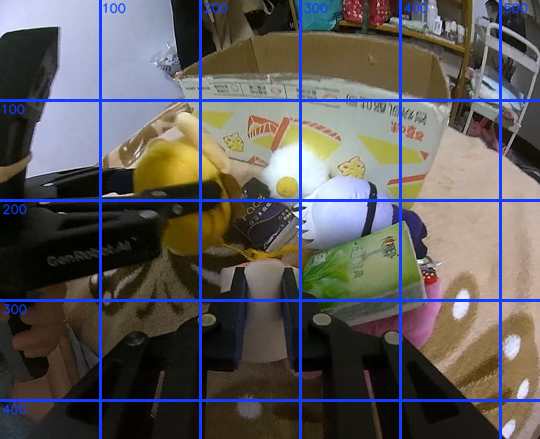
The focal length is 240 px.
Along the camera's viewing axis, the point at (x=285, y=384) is 14 centimetres out.
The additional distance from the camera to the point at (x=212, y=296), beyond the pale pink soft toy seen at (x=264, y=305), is 9 centimetres.
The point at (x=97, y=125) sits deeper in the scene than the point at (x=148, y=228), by 76 centimetres.
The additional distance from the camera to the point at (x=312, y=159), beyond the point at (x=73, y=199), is 11 centimetres.
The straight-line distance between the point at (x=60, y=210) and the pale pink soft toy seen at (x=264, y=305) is 11 centimetres.
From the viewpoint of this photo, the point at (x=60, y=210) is 8 centimetres away.
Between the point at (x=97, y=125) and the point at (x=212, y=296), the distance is 114 centimetres.
